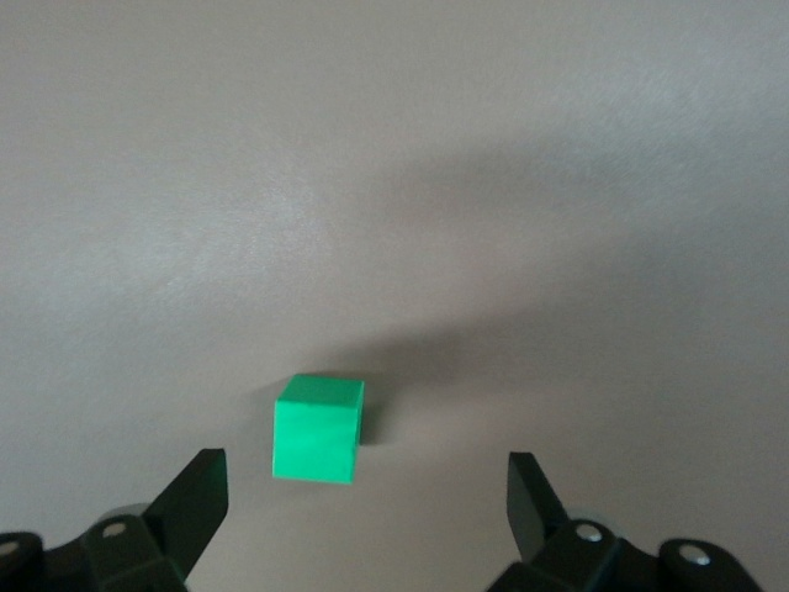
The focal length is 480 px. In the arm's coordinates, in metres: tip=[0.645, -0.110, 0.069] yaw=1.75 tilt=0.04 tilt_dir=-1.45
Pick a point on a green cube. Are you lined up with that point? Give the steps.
Green cube: at (318, 407)
Spot straight below the gripper: (382, 415)
Offset right in the image: about -0.025 m
Offset up in the image: about 0.015 m
Image right, in the arm's axes = (cos(yaw), sin(yaw)) = (cos(1.75), sin(1.75)) = (-0.178, 0.984)
Image up, in the arm's axes = (-sin(yaw), cos(yaw)) = (-0.984, -0.178)
Move = offset right * image right + offset up * image up = -0.025 * (-0.178, 0.984) + 0.015 * (-0.984, -0.178) = (-0.010, -0.027) m
New position = tip + move = (0.645, -0.110) + (-0.010, -0.027) = (0.635, -0.137) m
Length of the move = sqrt((-0.010)^2 + (-0.027)^2) = 0.029 m
Lined up (within 0.02 m)? 0.029 >= 0.02, so no
